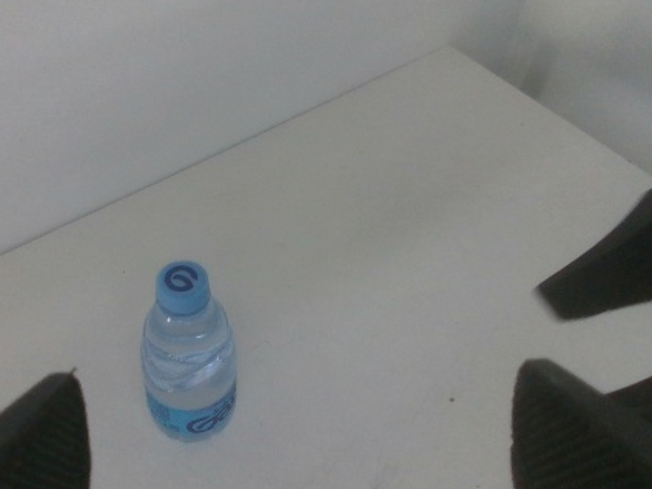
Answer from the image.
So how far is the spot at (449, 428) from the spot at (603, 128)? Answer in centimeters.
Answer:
54.5cm or so.
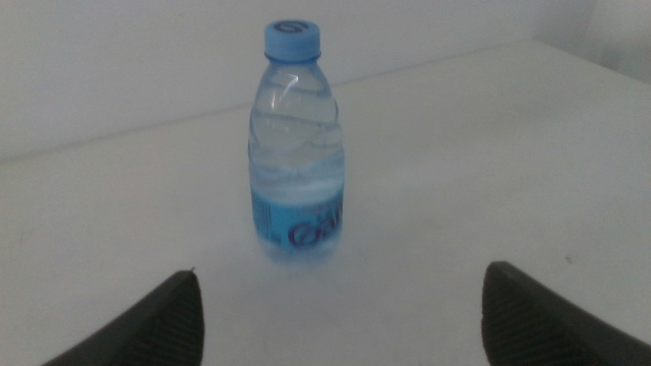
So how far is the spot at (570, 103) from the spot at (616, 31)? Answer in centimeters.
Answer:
26.5cm or so.
